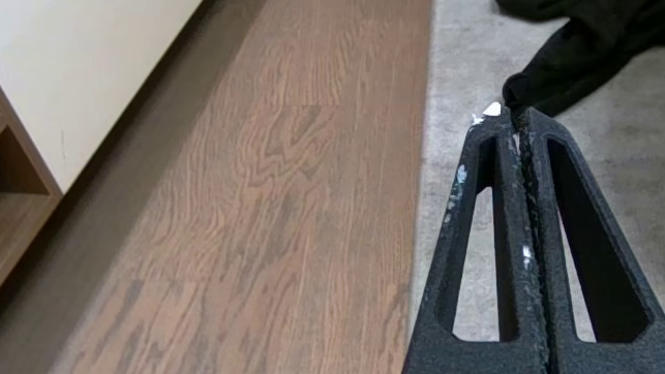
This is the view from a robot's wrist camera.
Depth reading at the spot at pixel 644,111 in mm? Just the number. 1084
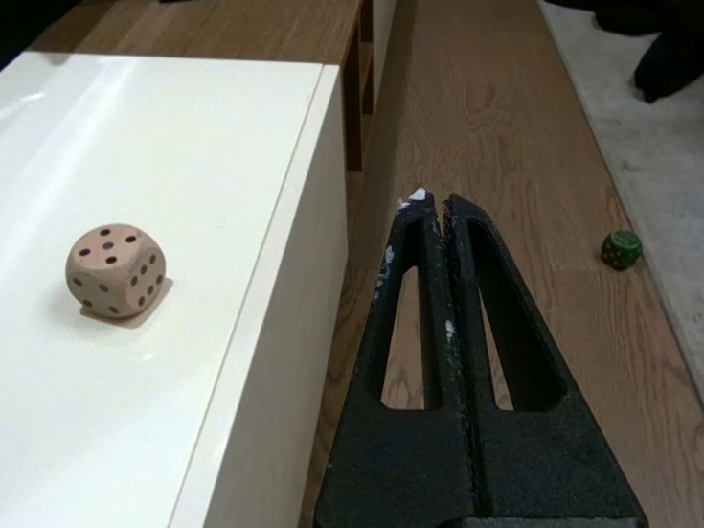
Depth reading at the spot at pixel 177,269 in mm? Just the number. 452
